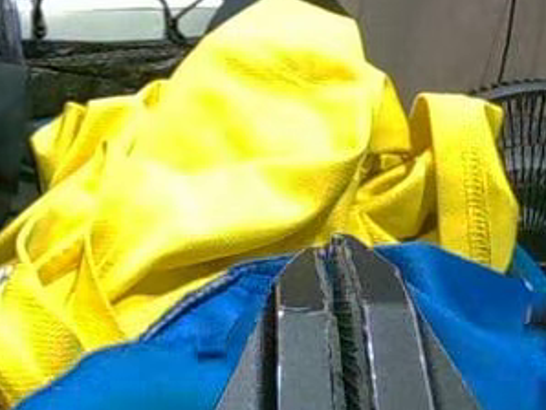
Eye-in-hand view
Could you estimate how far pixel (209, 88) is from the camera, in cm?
around 31.2 centimeters
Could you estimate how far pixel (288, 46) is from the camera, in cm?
around 32.2 centimeters
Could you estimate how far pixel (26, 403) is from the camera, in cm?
around 15.9 centimeters
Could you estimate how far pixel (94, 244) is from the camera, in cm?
around 25.0 centimeters
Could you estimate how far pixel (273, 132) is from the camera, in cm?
around 30.4 centimeters
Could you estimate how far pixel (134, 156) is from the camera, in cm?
around 29.1 centimeters
